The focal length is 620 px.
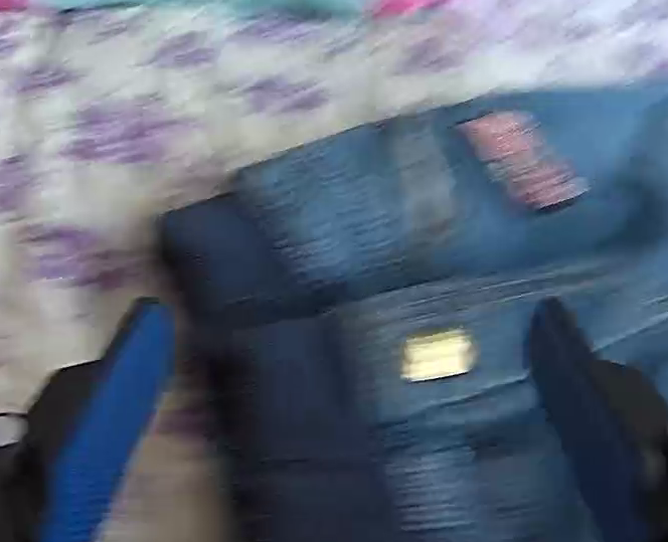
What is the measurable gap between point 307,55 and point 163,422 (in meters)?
0.255

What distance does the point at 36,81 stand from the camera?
0.328m

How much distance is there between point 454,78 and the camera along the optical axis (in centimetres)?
35.2

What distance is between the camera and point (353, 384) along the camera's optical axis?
183 mm

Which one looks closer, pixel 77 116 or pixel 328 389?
pixel 328 389

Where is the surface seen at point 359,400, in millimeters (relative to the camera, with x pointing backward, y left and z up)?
(-178, -7, -38)

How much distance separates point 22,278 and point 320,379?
0.133 m

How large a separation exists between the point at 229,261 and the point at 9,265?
97mm

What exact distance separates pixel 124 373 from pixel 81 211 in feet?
0.613

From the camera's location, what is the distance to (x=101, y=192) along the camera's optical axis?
0.271m

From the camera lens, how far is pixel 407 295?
212 mm

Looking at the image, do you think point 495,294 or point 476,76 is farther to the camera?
point 476,76

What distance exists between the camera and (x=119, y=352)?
0.322 feet

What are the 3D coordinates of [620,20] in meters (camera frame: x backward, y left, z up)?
(-0.478, -0.259, 0.215)

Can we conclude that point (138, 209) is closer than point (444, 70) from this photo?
Yes

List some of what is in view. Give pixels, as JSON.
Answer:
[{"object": "blue denim pants", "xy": [605, 256]}]

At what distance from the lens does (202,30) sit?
379 millimetres

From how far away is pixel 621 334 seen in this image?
0.708 ft
